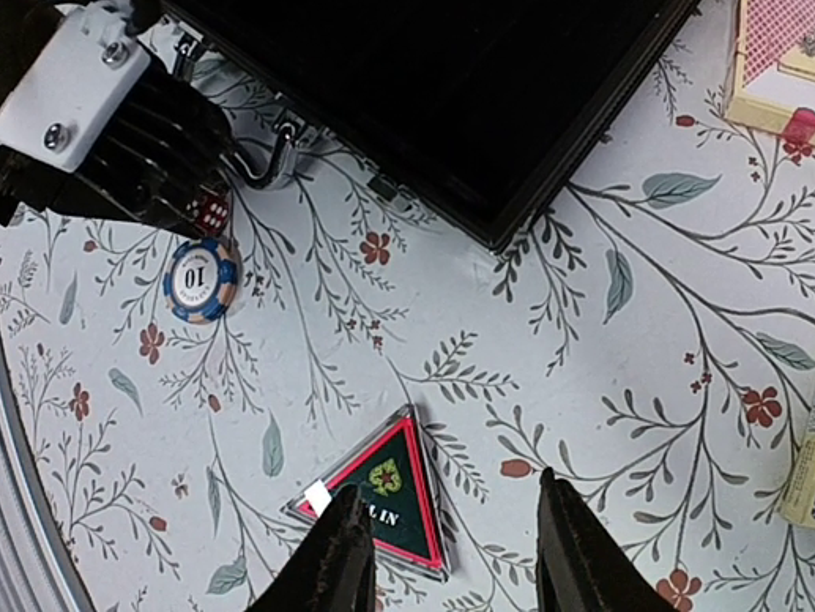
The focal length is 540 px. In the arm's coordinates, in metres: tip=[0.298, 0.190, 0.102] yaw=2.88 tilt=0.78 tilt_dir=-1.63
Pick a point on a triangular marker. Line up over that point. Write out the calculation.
Triangular marker: at (387, 466)
Spot straight below the gripper: (505, 456)
Error right in the image ~ -0.044 m
Error up in the image ~ -0.003 m
Image right, in the arm's axes = (cos(yaw), sin(yaw)) = (cos(2.88), sin(2.88)) = (-0.966, 0.259)
Image up, in the arm's axes = (-sin(yaw), cos(yaw)) = (-0.259, -0.966)
Move = error right * image right + error up * image up = -0.044 * (-0.966, 0.259) + (-0.003) * (-0.259, -0.966) = (0.043, -0.008) m
Target = tip + move = (0.298, 0.190) + (0.043, -0.008) = (0.341, 0.182) m
Distance to move = sqrt(0.043**2 + (-0.008)**2) = 0.044 m
Lined up to begin with (within 0.02 m)? 0.044 >= 0.02, so no
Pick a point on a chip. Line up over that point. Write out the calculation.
Chip: at (200, 279)
Spot straight below the gripper: (505, 456)
Error right in the image ~ -0.132 m
Error up in the image ~ 0.072 m
Image right, in the arm's axes = (cos(yaw), sin(yaw)) = (cos(2.88), sin(2.88)) = (-0.966, 0.259)
Image up, in the arm's axes = (-sin(yaw), cos(yaw)) = (-0.259, -0.966)
Move = error right * image right + error up * image up = -0.132 * (-0.966, 0.259) + 0.072 * (-0.259, -0.966) = (0.109, -0.104) m
Target = tip + move = (0.298, 0.190) + (0.109, -0.104) = (0.407, 0.086) m
Distance to move = sqrt(0.109**2 + (-0.104)**2) = 0.151 m
Lined up to begin with (within 0.02 m)? 0.151 >= 0.02, so no
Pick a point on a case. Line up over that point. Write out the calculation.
Case: at (478, 74)
Spot straight below the gripper: (505, 456)
Error right in the image ~ -0.001 m
Error up in the image ~ 0.144 m
Image right, in the arm's axes = (cos(yaw), sin(yaw)) = (cos(2.88), sin(2.88)) = (-0.966, 0.259)
Image up, in the arm's axes = (-sin(yaw), cos(yaw)) = (-0.259, -0.966)
Move = error right * image right + error up * image up = -0.001 * (-0.966, 0.259) + 0.144 * (-0.259, -0.966) = (-0.036, -0.139) m
Target = tip + move = (0.298, 0.190) + (-0.036, -0.139) = (0.262, 0.051) m
Distance to move = sqrt((-0.036)**2 + (-0.139)**2) = 0.144 m
Lined up to begin with (within 0.02 m)? 0.144 >= 0.02, so no
